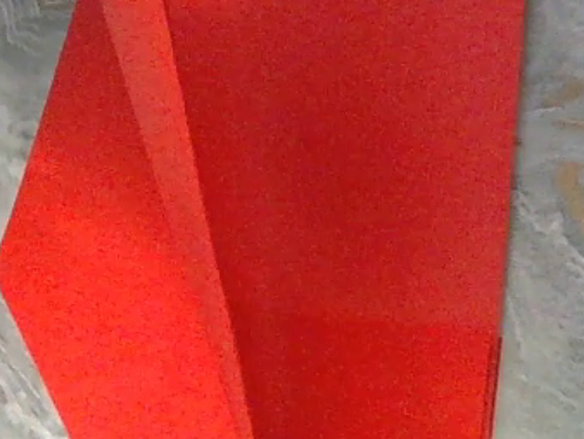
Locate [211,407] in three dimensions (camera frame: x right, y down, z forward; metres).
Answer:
(-0.014, 0.032, 0.111)

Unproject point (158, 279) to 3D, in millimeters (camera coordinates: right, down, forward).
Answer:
(-25, 11, 125)

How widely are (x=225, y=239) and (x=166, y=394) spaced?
0.097ft

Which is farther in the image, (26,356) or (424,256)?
(26,356)

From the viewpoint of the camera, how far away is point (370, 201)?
0.334 ft

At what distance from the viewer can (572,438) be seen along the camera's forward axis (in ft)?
0.269

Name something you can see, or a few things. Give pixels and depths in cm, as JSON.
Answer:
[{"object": "paper", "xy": [348, 170], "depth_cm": 10.5}]

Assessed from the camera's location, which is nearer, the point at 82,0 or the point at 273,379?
the point at 273,379

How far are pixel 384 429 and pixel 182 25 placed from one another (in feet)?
0.282

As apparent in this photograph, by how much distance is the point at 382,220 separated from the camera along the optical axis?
3.94 inches

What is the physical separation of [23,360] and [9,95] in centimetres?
7.0

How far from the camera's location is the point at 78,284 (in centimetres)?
13.4

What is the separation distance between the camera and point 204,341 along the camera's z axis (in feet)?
0.382

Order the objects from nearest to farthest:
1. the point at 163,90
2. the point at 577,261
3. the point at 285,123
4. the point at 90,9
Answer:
the point at 577,261 < the point at 285,123 < the point at 163,90 < the point at 90,9

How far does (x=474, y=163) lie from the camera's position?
98mm

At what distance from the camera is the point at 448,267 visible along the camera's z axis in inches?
3.73

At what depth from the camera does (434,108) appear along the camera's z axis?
0.103 meters
